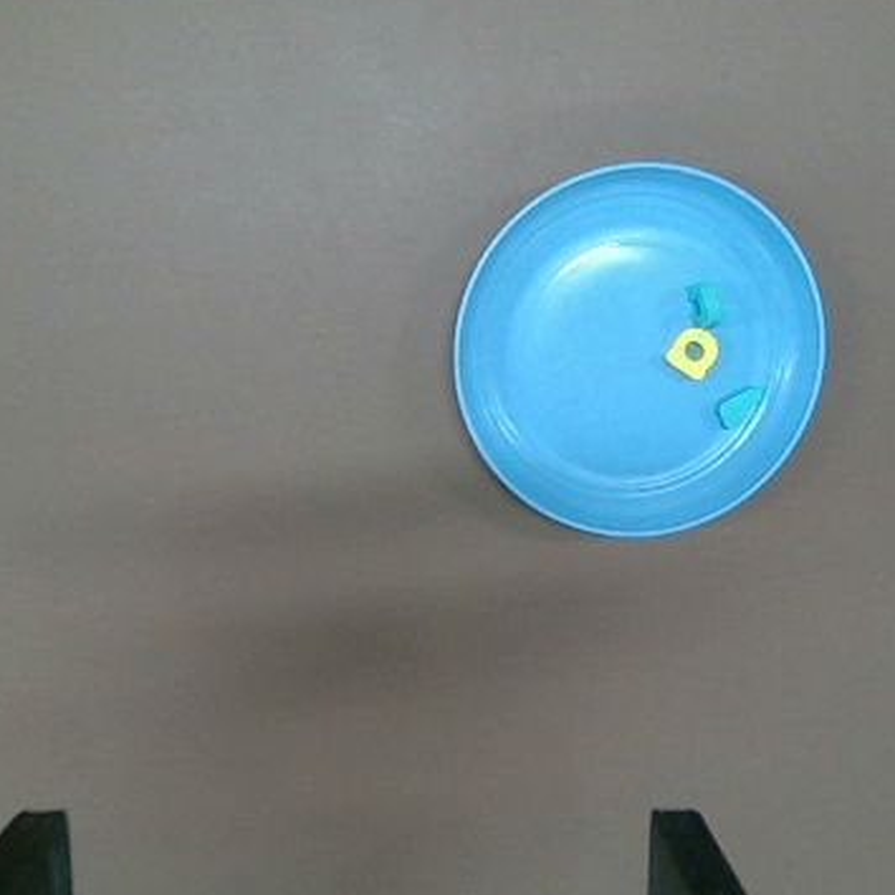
Not the length, the width: how wide is the blue plate?
Answer: 195mm
how far away is the blue plate from the camera in this shot
Answer: 541mm
